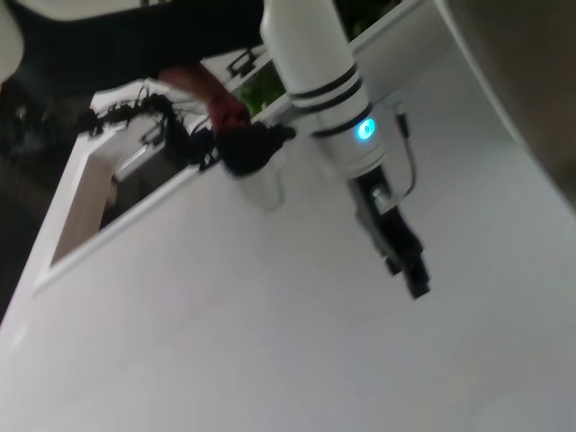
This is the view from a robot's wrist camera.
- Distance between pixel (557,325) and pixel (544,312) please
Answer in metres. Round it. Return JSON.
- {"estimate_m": 0.02}
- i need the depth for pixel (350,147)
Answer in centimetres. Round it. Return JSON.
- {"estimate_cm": 50}
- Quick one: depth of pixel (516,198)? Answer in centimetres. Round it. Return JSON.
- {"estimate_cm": 74}
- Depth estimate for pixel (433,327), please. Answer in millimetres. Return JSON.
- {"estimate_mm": 692}
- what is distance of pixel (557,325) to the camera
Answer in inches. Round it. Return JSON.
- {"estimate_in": 23}
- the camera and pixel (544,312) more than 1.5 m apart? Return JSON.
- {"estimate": false}
